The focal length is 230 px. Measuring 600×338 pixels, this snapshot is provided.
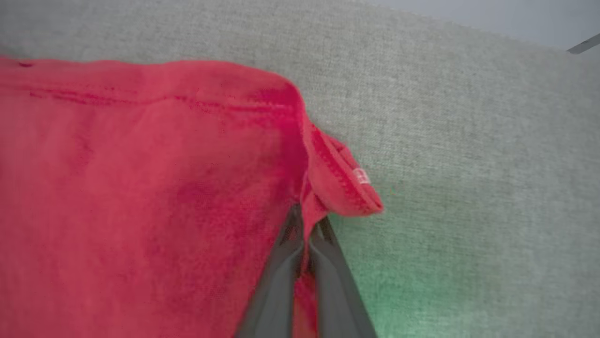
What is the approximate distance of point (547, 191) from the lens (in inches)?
4.99

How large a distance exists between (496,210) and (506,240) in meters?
0.016

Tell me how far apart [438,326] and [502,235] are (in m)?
0.058

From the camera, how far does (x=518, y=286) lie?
0.117 meters

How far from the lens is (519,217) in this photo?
0.122 metres

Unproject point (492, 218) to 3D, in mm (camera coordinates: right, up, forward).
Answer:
(105, -27, 123)

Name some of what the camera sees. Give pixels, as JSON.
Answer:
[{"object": "garment", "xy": [140, 188]}, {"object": "small white tag", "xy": [361, 175]}]

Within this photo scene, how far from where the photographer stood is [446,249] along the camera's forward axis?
0.119 m

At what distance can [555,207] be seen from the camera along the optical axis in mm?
125

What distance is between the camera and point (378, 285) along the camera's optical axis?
111 millimetres

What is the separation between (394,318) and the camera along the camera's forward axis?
0.369 ft

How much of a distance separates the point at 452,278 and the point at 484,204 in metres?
0.044

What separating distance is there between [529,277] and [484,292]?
0.029 metres

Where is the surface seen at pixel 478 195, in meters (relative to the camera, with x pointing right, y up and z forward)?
(0.098, -0.015, 0.125)

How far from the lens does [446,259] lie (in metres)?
0.119
